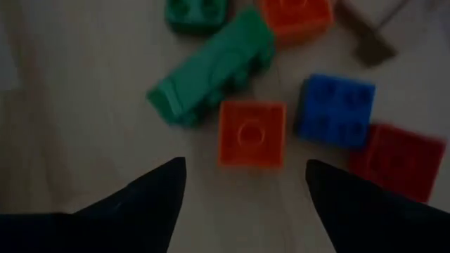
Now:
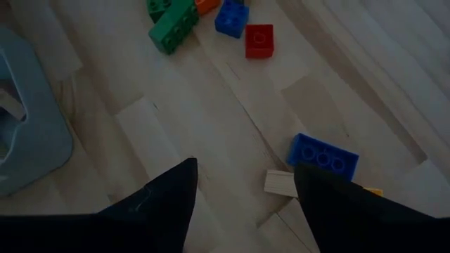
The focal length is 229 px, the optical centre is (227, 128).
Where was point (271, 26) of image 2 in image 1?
[441, 146]
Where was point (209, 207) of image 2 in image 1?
out of view
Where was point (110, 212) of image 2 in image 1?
on the gripper
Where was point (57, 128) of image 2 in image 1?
out of view
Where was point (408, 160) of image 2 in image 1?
out of view
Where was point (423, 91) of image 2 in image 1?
out of view
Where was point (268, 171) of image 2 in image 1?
out of view
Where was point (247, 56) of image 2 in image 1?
hidden
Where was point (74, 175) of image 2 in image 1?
out of view
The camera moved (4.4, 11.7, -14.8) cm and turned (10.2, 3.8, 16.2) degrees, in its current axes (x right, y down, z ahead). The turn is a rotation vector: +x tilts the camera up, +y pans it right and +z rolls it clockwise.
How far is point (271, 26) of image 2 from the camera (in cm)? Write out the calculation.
Same point in image 1: (441, 146)
Lens distortion: small
With the camera's turn undone = (441, 146) rotated by (-10.2, -3.8, -16.2) degrees = (418, 129)
Shift in x = 418 - 271 = 147 px
Pixels from centre = 418 - 227 = 191 px
Depth = (focal length * move right - pixels from centre * move ahead) / shift = (229 * 4.4 - 191 * (-14.8)) / 147 = (1007.6 - (-2826.8)) / 147 = 3834.4 / 147 = 26.1 cm
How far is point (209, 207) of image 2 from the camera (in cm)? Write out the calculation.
Same point in image 1: out of view, so can't triangulate
Depth by eye ≈ 25.0 cm
